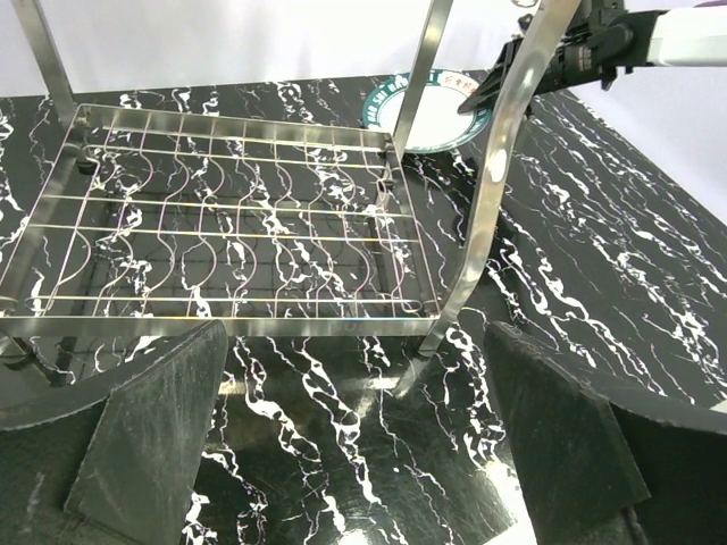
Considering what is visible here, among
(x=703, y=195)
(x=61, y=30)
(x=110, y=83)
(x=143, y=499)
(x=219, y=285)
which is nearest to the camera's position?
(x=143, y=499)

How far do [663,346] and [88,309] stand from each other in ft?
2.123

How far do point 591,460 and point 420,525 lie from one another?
33.1 centimetres

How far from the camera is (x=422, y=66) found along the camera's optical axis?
48.1 centimetres

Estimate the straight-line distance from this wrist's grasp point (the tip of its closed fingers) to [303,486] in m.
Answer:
0.273

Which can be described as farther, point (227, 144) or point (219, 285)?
point (227, 144)

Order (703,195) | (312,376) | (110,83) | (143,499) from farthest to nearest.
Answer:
(703,195), (110,83), (312,376), (143,499)

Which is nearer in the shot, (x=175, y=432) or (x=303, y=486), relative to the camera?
(x=175, y=432)

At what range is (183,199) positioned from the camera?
1.761 ft

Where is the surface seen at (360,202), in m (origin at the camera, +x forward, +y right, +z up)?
(0.591, -0.006, 0.099)

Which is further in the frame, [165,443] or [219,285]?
[219,285]

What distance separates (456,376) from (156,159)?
0.459 metres

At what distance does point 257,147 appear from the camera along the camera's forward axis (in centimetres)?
62.2

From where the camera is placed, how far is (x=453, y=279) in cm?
38.5

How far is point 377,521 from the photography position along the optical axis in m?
0.362

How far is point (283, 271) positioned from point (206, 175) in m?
0.183

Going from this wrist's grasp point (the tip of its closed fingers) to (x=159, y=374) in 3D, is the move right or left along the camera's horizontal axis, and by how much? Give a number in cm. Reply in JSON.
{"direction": "left", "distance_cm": 4.3}

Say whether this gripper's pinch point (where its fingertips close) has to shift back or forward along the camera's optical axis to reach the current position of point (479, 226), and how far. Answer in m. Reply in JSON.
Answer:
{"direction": "forward", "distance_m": 0.199}

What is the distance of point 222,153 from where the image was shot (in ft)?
1.964

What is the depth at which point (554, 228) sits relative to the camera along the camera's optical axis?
63.4 centimetres

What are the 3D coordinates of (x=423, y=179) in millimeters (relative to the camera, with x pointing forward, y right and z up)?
(645, 84, 141)

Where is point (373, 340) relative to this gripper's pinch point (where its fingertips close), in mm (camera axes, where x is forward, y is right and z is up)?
(317, 10, -47)

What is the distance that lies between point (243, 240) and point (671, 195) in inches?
28.00

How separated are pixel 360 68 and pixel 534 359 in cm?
78.2

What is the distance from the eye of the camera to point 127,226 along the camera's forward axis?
0.496 m

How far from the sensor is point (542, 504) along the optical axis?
105mm

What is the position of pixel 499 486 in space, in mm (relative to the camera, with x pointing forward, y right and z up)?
(398, 121, -190)
